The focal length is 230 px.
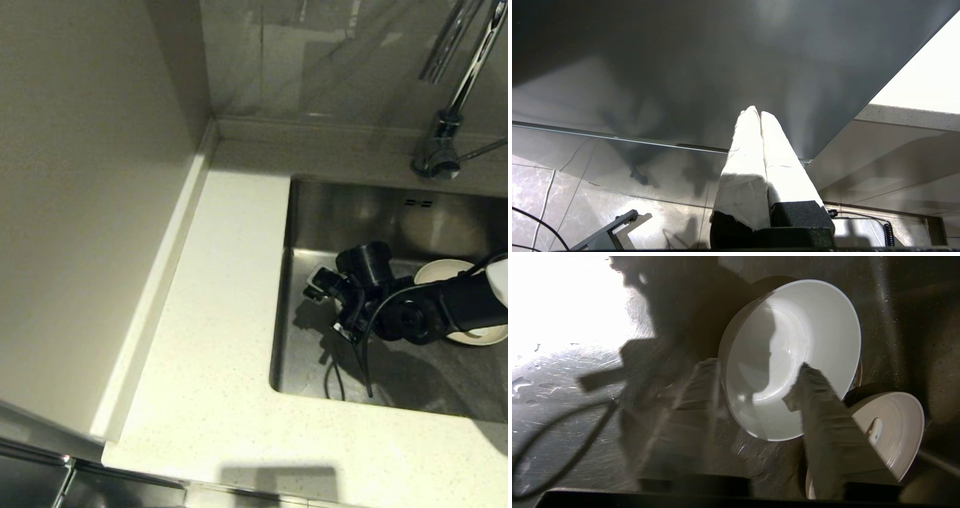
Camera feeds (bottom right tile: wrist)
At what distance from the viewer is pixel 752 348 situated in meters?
0.205
